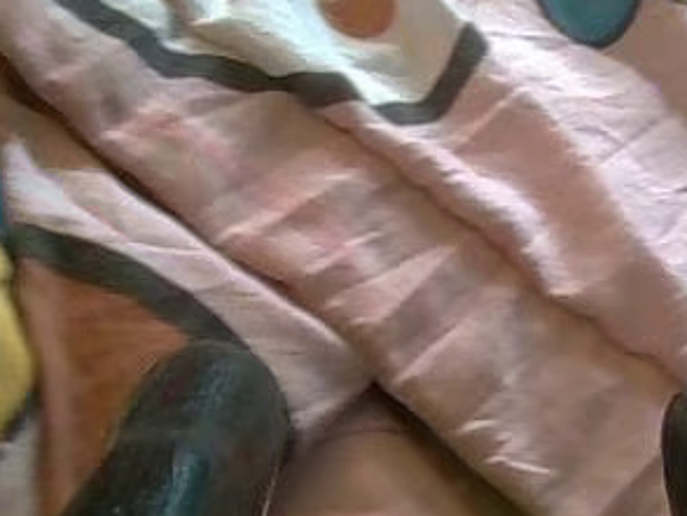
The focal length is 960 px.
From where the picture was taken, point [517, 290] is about 25.9 centimetres away.
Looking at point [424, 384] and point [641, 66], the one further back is point [641, 66].
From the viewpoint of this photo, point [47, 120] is 25.3 centimetres away.
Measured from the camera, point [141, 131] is 25.4 centimetres away.
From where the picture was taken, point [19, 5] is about 25.4 centimetres away.
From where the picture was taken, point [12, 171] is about 23.7 centimetres away.
